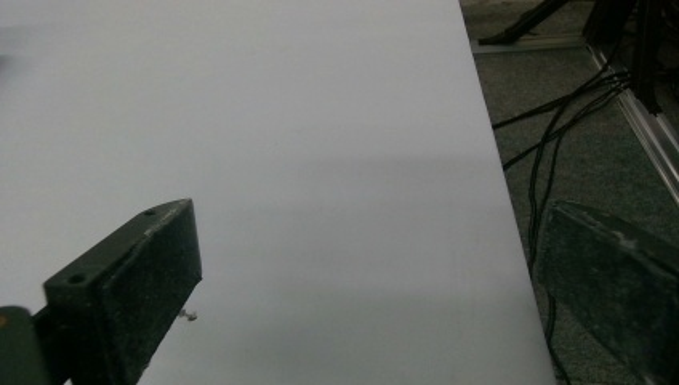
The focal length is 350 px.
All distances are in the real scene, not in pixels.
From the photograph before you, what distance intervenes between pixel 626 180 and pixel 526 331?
1.055 metres

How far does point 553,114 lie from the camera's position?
1.061 m

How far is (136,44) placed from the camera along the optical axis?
0.240 metres

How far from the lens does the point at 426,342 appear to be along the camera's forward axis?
105 mm

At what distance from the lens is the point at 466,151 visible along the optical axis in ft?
0.473

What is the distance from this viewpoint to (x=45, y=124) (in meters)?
0.200

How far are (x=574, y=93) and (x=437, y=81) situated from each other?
3.855 ft

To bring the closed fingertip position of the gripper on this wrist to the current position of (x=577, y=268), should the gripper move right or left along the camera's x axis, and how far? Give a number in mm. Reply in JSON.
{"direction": "right", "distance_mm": 42}

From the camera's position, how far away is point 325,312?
115 mm

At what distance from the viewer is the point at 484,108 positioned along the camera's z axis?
0.511 feet

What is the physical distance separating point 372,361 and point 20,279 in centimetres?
14.3

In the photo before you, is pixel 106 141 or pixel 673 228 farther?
pixel 673 228

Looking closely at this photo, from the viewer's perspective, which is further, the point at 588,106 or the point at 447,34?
the point at 588,106

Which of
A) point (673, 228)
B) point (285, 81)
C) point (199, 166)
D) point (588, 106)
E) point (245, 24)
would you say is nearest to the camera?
point (199, 166)

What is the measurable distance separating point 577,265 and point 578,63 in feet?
4.632

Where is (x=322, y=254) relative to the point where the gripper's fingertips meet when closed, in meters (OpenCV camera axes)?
(-0.015, 0.016, 0.014)

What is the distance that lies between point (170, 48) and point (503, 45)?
135.8cm

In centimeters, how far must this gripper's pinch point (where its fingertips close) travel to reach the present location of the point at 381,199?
2.6

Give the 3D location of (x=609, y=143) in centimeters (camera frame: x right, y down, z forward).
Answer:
(75.9, -13.6, 97.0)

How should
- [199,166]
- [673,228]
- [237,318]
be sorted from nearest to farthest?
[237,318] → [199,166] → [673,228]

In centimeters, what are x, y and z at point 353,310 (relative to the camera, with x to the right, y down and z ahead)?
(0.5, 3.9, 11.4)

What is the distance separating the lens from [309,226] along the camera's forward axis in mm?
134

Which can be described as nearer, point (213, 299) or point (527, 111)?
point (213, 299)

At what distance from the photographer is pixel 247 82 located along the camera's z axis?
0.193 m

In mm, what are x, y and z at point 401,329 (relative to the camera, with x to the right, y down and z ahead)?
(19, 43, 108)

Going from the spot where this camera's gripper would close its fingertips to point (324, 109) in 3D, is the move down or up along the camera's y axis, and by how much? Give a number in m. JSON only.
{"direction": "up", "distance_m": 0.047}

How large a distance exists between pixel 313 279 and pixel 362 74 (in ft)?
0.368
